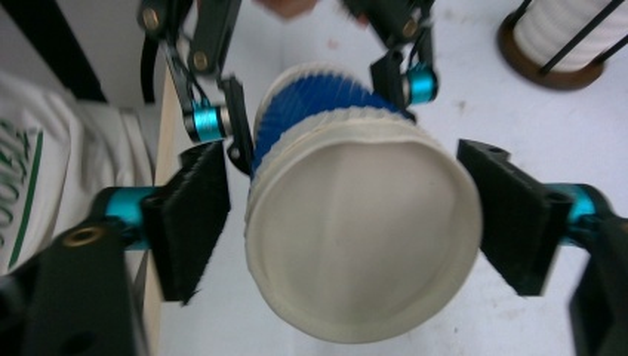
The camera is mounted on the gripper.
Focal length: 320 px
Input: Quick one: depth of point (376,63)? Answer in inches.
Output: about 5.7 inches
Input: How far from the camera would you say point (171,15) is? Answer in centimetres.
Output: about 11.6 centimetres
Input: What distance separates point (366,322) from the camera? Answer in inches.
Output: about 3.6 inches
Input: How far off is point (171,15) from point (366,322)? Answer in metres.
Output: about 0.123 metres
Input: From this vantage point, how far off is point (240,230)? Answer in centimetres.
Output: about 23.6 centimetres
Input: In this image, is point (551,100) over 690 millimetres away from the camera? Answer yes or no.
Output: no
